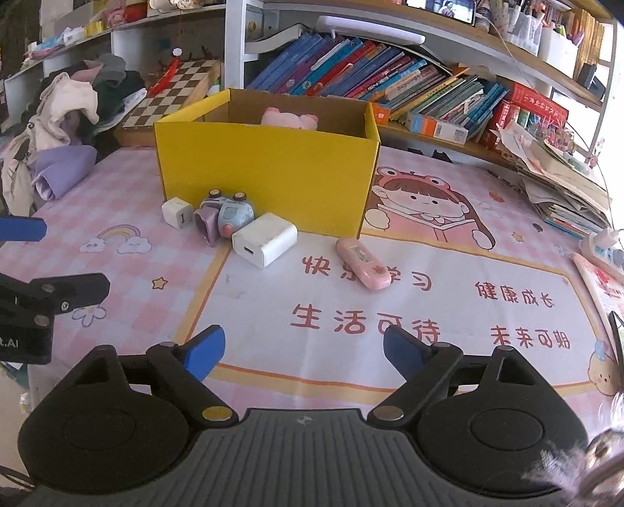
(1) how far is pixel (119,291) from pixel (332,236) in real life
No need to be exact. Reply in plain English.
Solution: The vector from pixel (332,236) to pixel (119,291) has a length of 23 centimetres.
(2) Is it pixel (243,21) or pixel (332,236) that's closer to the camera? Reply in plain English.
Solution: Between pixel (332,236) and pixel (243,21), the nearer to the camera turns out to be pixel (332,236).
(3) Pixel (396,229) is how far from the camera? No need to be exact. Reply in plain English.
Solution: In this image, the depth of pixel (396,229) is roughly 35 centimetres.
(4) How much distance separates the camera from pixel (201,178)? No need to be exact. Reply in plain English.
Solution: From the viewpoint of this photo, pixel (201,178) is 30 centimetres away.
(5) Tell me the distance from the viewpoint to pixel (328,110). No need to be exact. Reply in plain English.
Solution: The z-distance from the camera to pixel (328,110) is 42 centimetres.
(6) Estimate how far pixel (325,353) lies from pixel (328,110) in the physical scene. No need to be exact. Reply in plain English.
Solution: The distance of pixel (328,110) from pixel (325,353) is about 37 centimetres.
